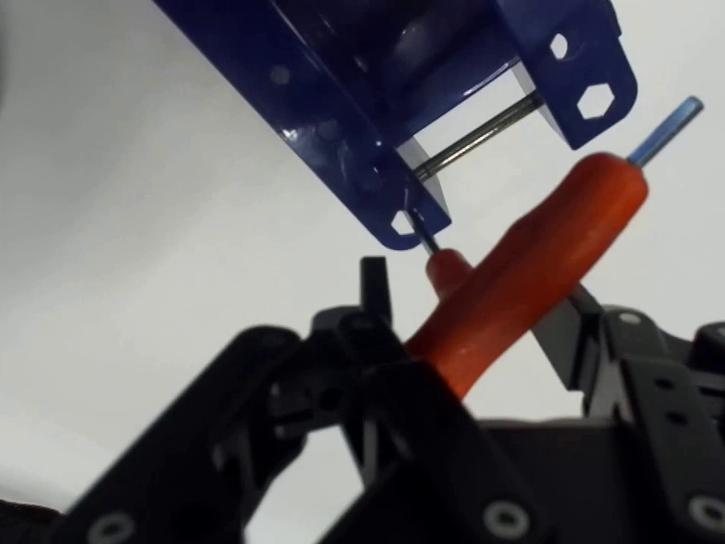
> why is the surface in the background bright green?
it's not green, it's whitish
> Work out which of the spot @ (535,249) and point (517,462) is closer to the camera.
Point (517,462)
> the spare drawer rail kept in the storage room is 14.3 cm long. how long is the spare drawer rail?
the spare drawer rail is 14.3 cm long.
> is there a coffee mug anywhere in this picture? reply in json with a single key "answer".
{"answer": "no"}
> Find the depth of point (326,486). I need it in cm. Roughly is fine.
About 46 cm
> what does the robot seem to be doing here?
handling a red-gripped tool near a blue part
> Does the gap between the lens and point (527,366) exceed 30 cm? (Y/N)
Y
